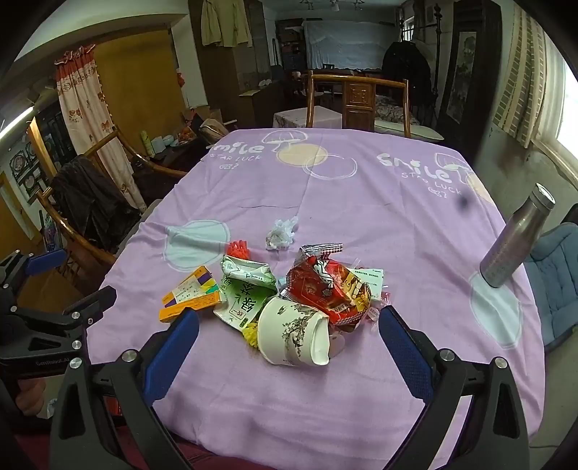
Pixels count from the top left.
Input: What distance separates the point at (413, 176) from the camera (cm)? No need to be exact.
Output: 52
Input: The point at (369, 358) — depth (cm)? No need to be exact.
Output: 25
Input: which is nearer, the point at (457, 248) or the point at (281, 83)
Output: point at (457, 248)
